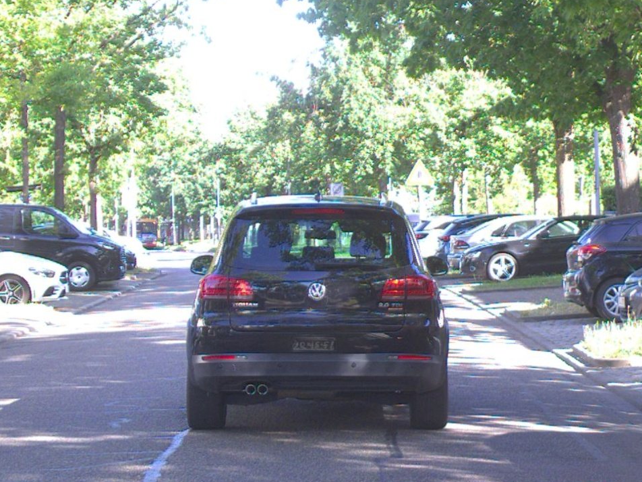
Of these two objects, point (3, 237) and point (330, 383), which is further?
point (3, 237)

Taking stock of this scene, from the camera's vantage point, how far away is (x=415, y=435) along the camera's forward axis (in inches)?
631

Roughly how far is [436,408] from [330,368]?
976mm

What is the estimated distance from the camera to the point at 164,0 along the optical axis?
62.1 metres

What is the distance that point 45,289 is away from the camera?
4109 cm

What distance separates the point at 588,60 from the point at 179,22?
61.2 ft

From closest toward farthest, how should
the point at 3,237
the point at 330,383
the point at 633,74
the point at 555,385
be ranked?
1. the point at 330,383
2. the point at 555,385
3. the point at 3,237
4. the point at 633,74

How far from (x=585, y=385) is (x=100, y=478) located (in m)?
8.40

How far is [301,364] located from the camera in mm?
15246

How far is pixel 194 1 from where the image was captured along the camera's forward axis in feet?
207

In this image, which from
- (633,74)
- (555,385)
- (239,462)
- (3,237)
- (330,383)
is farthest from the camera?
(633,74)

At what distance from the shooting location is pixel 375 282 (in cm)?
1519

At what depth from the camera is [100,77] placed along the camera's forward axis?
176ft

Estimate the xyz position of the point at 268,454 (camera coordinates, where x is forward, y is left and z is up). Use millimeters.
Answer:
(14813, 335, -1359)

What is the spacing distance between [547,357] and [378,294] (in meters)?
10.7

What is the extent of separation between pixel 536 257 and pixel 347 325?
3456 centimetres

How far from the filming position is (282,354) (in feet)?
50.0

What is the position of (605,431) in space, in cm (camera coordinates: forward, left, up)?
(1648, -204, -136)

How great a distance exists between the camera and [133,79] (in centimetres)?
6068

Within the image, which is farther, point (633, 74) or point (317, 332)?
point (633, 74)

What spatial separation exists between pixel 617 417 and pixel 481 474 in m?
4.34

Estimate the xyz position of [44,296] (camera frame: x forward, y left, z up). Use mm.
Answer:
(41140, 4900, -964)

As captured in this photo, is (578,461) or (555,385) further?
(555,385)
